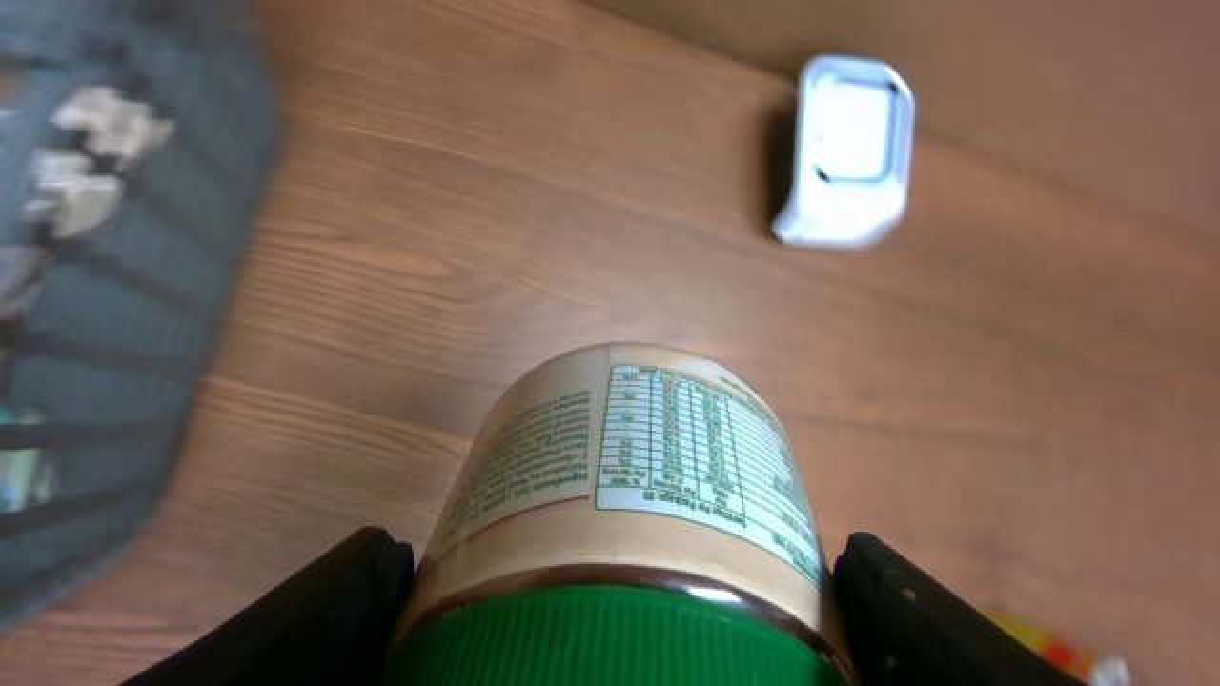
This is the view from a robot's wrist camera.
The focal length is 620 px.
Which side of the jar, right or left from the camera's view, can a gripper come in from sideways with no risk of bumping the scanner?
=> Left.
Swinging the camera left or right: which one points it more at the scanner?
=> Right.
